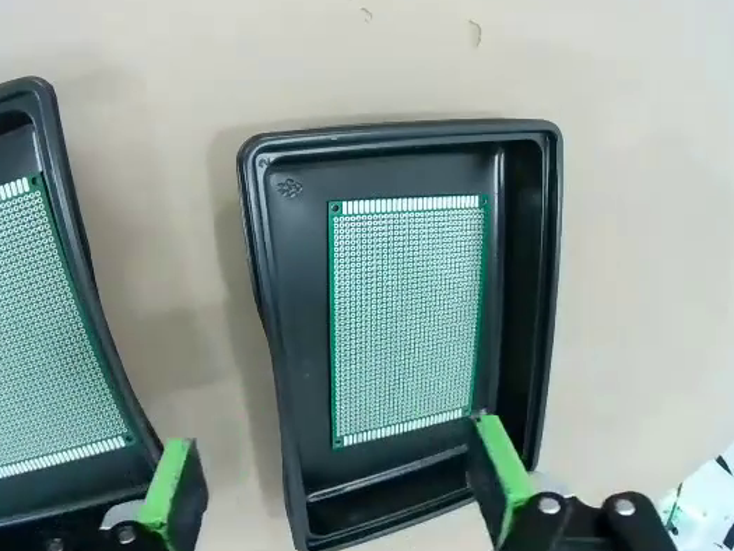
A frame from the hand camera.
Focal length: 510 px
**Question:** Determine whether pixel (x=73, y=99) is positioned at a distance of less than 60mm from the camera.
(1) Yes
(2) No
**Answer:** 2

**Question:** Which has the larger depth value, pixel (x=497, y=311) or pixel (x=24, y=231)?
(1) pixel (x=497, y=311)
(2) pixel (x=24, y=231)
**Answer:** 1

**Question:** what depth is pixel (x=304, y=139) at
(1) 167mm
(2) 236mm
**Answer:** 1

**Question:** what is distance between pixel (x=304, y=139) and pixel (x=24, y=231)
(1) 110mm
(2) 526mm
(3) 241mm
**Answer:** 1

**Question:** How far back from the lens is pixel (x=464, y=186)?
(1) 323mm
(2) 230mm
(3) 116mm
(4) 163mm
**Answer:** 2

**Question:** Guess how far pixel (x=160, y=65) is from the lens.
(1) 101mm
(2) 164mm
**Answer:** 2

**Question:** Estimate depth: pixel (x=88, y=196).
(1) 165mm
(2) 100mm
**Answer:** 1

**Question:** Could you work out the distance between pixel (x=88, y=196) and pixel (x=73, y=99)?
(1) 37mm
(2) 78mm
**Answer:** 1

